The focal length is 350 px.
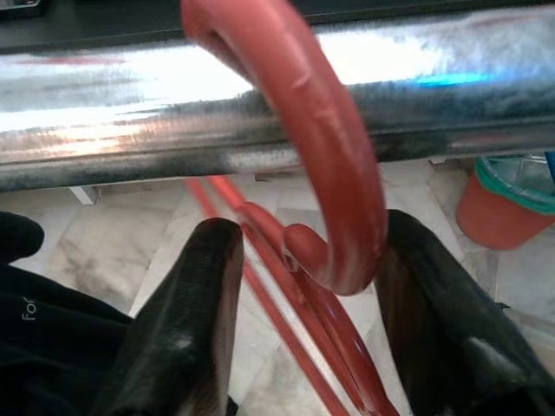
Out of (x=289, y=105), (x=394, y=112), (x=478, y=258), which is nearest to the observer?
(x=289, y=105)

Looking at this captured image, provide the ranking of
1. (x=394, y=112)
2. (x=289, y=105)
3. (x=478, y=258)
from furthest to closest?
(x=478, y=258) → (x=394, y=112) → (x=289, y=105)

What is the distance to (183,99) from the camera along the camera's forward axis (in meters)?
0.09

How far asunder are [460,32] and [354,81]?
2.9 centimetres

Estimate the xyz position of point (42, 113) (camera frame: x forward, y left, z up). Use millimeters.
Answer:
(92, 62, 25)

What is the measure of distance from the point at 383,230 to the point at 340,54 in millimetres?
44

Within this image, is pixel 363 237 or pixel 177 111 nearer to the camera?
pixel 363 237

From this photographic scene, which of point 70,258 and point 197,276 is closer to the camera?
point 197,276

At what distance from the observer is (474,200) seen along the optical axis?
873mm

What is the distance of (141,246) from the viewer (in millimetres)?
976

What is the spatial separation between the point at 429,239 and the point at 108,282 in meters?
0.98

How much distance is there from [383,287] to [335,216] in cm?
2.8

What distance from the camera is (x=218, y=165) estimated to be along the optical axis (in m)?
0.10

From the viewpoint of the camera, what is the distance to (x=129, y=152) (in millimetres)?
95

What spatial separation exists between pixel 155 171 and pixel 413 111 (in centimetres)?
7.0

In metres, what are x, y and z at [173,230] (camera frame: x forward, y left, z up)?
(1.001, 0.297, -0.057)

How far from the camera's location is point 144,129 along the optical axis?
3.61 inches

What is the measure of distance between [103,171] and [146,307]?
54mm

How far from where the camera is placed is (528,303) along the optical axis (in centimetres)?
84.9

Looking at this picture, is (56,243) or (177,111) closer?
(177,111)

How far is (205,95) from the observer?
0.284 feet

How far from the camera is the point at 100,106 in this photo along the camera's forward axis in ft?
0.29

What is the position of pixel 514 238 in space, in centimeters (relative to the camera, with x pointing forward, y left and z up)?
(87.0, -58.5, -6.9)
